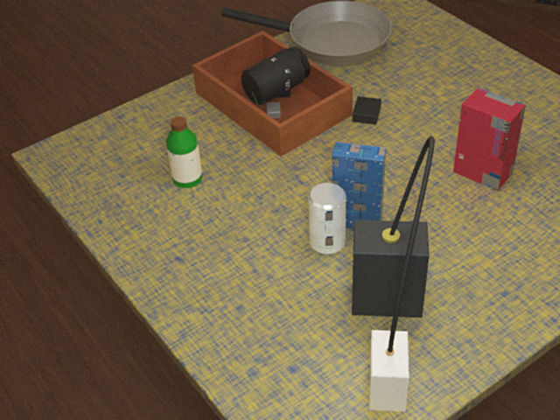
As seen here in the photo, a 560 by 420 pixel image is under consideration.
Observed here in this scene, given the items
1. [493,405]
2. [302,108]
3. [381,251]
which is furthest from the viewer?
[493,405]

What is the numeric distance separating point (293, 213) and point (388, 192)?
0.628 ft

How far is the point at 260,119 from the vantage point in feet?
5.719

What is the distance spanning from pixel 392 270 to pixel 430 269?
0.177m

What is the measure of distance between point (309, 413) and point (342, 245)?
350 mm

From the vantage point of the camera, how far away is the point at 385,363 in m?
1.260

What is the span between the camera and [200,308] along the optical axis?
1471mm

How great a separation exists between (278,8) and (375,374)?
2690mm

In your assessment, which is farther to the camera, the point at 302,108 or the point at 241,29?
the point at 241,29

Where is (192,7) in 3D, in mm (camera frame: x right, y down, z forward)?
(-385, -887, 3728)

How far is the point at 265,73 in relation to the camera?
1.742m

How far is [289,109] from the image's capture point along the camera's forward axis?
1857mm

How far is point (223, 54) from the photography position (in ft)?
6.235

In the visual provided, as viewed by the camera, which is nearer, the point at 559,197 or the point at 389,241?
the point at 389,241

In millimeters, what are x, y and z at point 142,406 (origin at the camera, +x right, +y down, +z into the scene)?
(-368, 524, 2273)

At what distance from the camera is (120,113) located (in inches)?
74.02

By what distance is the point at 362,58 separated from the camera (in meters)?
1.953
